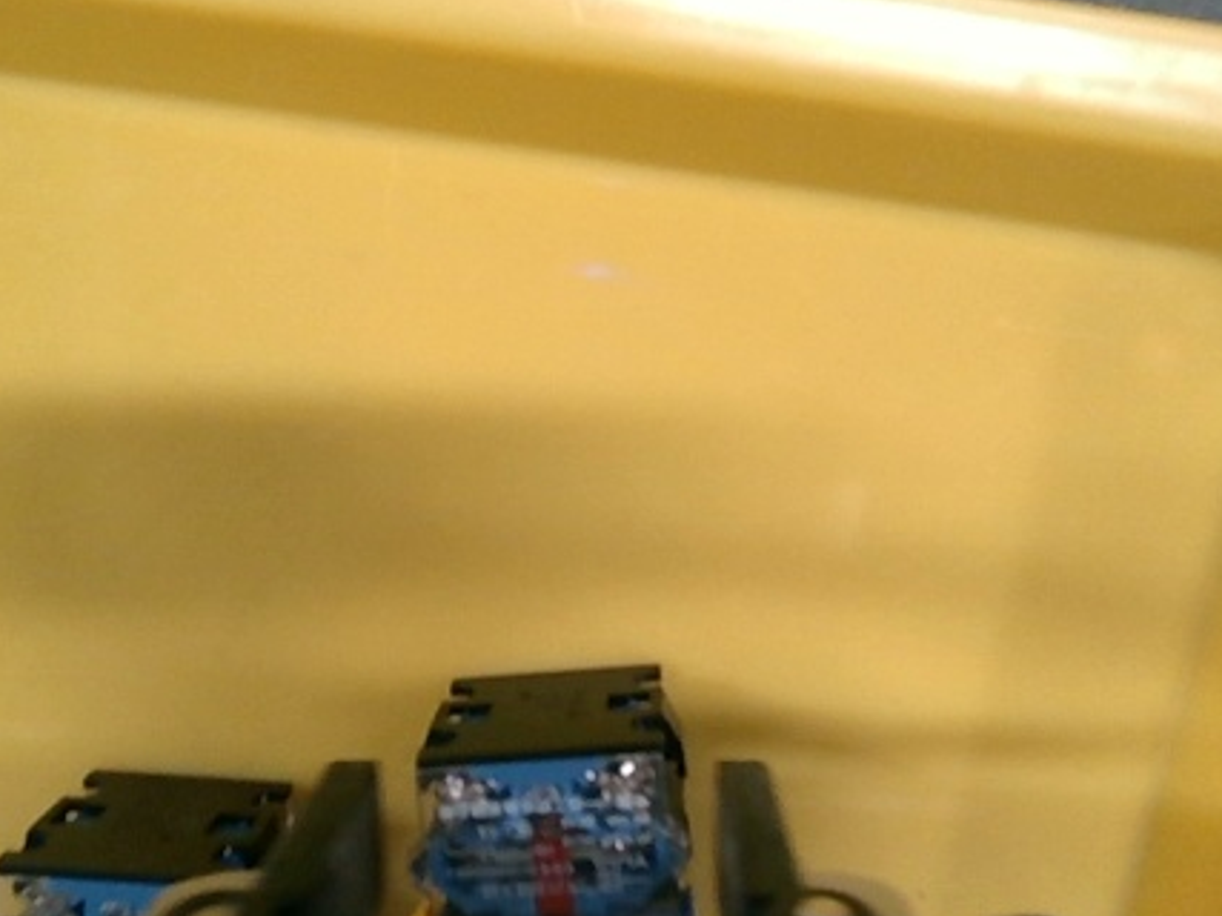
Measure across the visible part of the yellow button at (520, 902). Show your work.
Actual span ≈ 3.4 cm
Opposite edges: (423, 908), (692, 892)
Apparent span = √((692 − 423)² + (908 − 892)²) = 269 px
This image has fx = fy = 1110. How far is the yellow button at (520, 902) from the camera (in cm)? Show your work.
Distance = focal length × actual span ÷ apparent span = 1110 × 3.4 ÷ 269 = 14.0 cm
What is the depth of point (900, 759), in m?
0.173
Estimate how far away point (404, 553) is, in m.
0.168
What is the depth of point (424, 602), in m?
0.169
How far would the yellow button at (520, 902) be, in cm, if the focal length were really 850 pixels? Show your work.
Distance = focal length × actual span ÷ apparent span = 850 × 3.4 ÷ 269 = 10.7 cm
